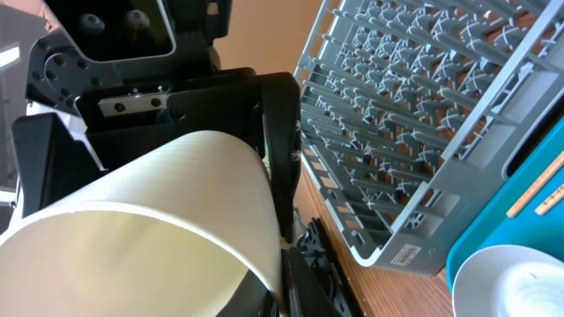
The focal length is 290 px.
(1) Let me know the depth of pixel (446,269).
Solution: 34.0 cm
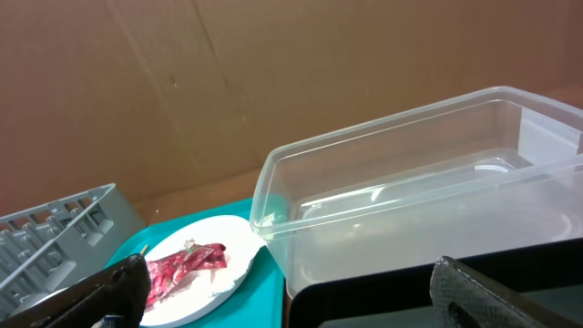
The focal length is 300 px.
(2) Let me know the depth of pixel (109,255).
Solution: 48.2 cm
